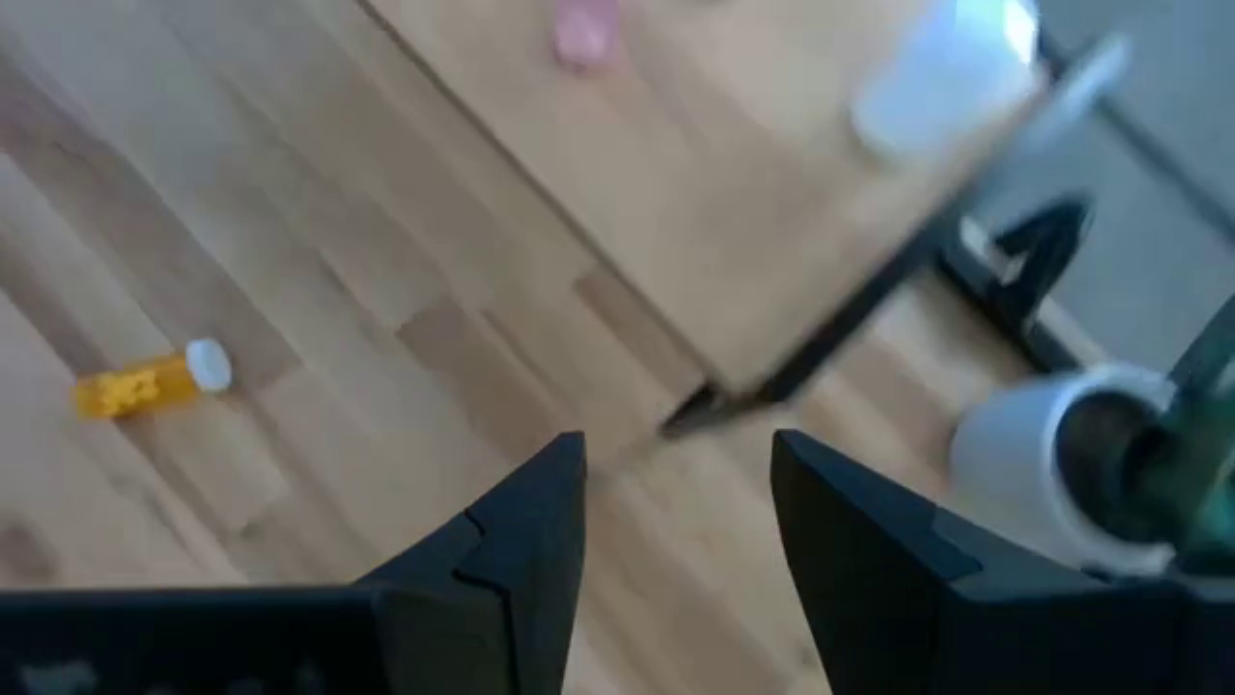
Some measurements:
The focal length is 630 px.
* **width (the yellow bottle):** 24 mm.
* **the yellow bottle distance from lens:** 314 mm.
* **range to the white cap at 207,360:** 311 mm.
